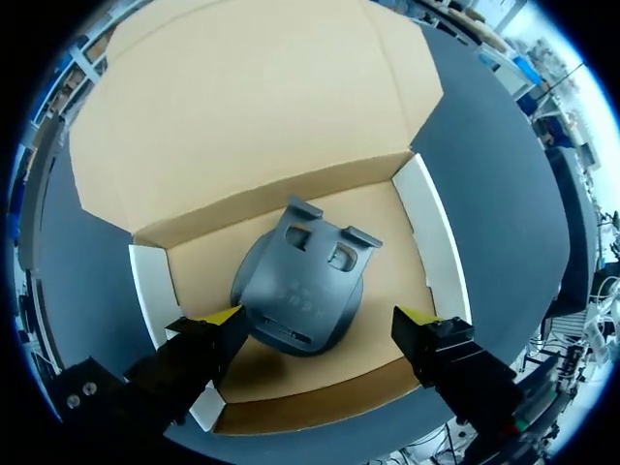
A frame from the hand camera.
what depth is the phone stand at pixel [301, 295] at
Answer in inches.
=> Roughly 5.0 inches.
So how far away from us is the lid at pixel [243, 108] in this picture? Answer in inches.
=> That's 3.4 inches.
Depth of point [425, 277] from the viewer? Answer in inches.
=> 5.7 inches or so.
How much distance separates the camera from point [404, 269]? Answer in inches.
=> 5.8 inches.
